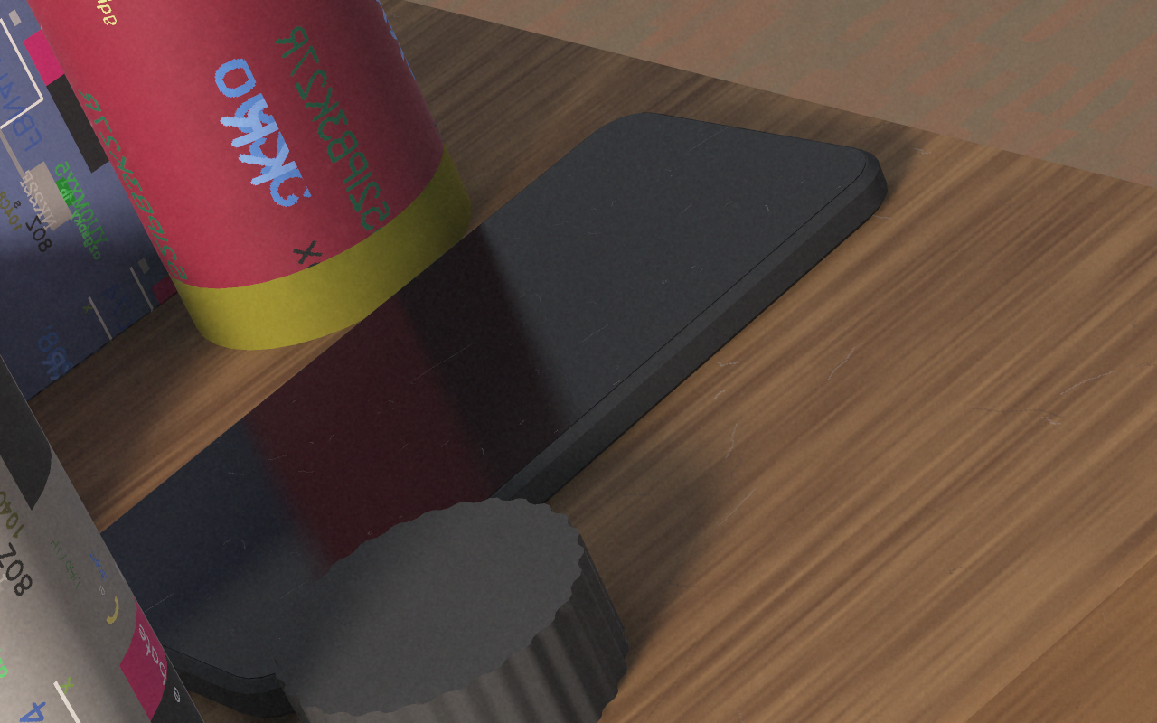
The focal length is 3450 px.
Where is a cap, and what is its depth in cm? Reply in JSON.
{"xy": [457, 624], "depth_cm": 53.1}
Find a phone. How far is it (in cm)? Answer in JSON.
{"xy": [485, 375], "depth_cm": 61.5}
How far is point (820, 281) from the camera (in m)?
0.61
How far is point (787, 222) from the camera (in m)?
0.62
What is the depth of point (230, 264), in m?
0.66
